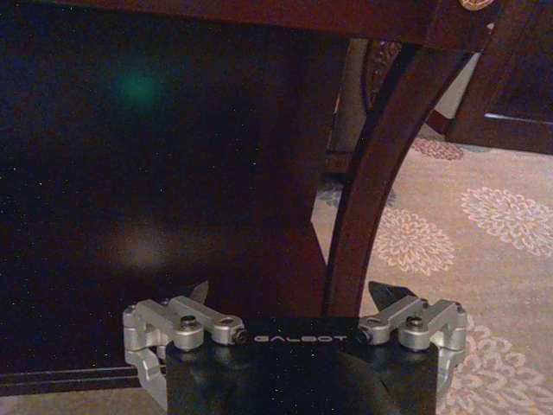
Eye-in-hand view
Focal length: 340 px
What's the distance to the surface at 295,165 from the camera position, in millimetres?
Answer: 895 mm
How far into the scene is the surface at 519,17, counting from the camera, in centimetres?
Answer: 152.1 cm
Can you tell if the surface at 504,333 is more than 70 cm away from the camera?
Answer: yes
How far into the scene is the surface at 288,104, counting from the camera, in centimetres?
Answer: 79.5 cm
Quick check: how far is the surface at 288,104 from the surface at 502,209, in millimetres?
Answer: 1091 mm
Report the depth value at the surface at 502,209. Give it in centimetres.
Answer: 136.3 cm
